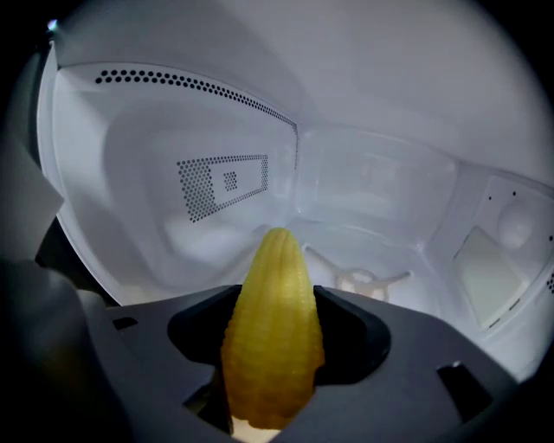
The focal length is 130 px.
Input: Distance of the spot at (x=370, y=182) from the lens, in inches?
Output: 9.0 in
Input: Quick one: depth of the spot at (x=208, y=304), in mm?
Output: 58 mm
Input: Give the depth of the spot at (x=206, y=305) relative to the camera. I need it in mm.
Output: 57 mm
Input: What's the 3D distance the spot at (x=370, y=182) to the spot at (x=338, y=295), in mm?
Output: 255 mm
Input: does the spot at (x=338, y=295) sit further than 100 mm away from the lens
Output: No
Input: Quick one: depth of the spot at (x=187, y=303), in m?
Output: 0.055 m
